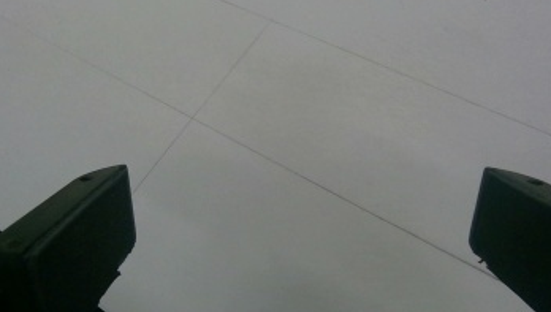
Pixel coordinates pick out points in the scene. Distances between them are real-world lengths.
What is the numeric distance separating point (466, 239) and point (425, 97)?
87 millimetres

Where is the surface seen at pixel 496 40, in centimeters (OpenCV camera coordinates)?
(14.6, -7.6, 22.9)

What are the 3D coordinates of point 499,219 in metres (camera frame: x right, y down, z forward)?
(0.053, 0.015, 0.082)

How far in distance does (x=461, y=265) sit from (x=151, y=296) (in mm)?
153

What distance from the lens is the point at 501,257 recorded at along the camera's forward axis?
0.083 metres

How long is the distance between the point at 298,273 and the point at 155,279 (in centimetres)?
7.1

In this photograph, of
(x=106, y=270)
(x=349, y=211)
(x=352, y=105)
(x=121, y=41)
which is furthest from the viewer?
(x=121, y=41)

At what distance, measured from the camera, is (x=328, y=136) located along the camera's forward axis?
0.201 metres

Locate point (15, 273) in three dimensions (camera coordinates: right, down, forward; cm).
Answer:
(-4.3, 1.9, 5.5)

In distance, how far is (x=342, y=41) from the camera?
9.13 inches

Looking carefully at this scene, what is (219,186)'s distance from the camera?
7.49 inches

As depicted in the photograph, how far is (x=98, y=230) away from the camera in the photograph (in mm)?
76

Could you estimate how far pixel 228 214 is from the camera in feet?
0.601

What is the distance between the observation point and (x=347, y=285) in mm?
167

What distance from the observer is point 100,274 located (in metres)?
0.077

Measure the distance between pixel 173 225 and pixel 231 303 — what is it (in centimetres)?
5.1

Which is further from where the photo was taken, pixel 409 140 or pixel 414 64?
pixel 414 64

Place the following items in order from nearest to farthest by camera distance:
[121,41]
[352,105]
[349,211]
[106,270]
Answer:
1. [106,270]
2. [349,211]
3. [352,105]
4. [121,41]

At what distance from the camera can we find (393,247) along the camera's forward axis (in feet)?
0.570

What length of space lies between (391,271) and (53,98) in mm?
227

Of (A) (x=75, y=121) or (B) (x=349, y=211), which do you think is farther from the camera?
(A) (x=75, y=121)

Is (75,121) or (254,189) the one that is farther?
(75,121)

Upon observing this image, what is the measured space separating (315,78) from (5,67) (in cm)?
21.1
